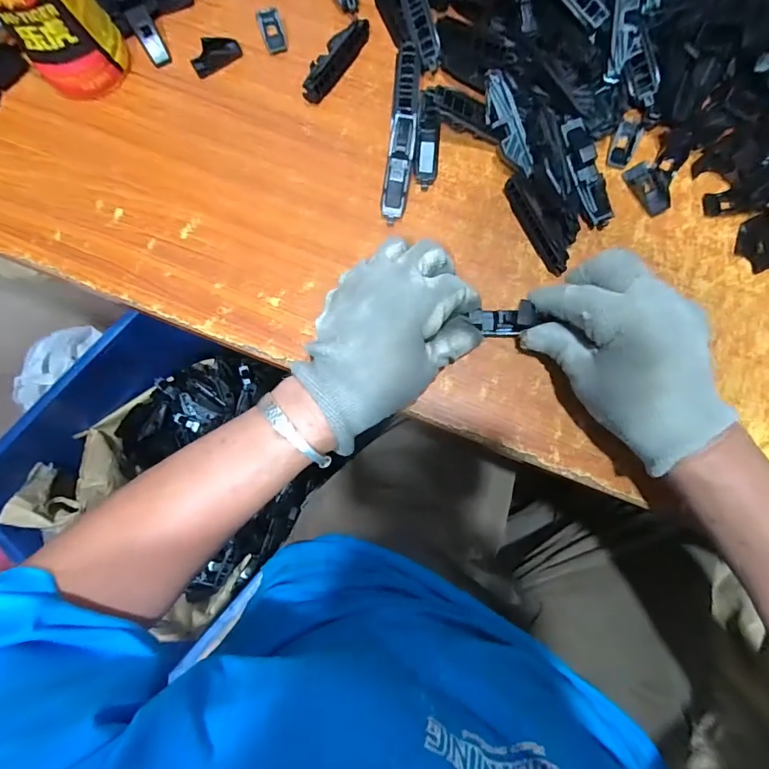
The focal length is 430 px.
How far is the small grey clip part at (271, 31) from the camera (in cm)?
35.3
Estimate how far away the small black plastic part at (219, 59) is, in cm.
35.7
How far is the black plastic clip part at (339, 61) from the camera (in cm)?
34.8
